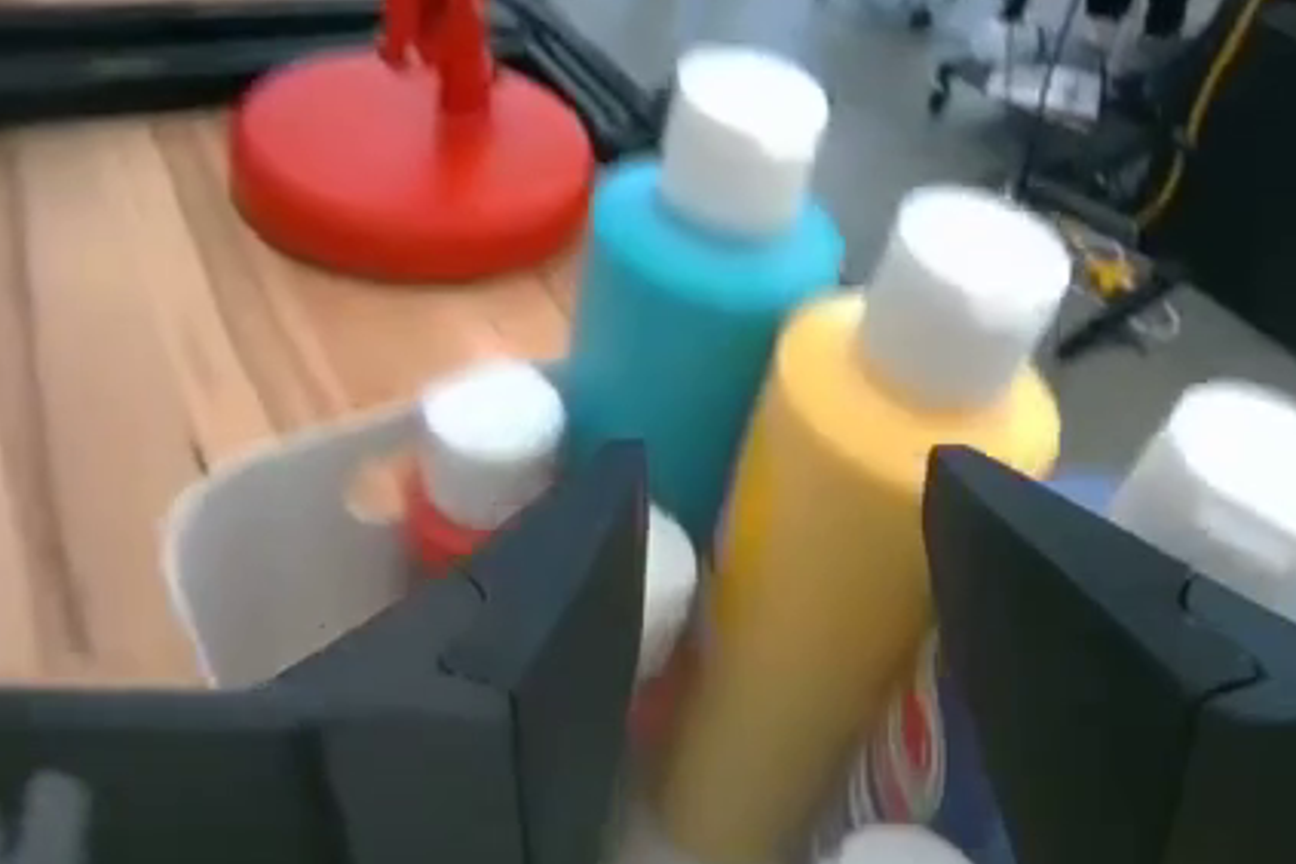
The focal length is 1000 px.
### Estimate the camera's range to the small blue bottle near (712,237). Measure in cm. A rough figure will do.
~18 centimeters

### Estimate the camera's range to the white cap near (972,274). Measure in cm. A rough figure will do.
~14 centimeters

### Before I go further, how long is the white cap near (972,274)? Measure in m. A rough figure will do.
~0.04 meters

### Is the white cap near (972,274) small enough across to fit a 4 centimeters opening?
Yes

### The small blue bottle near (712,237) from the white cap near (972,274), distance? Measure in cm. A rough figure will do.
~5 centimeters

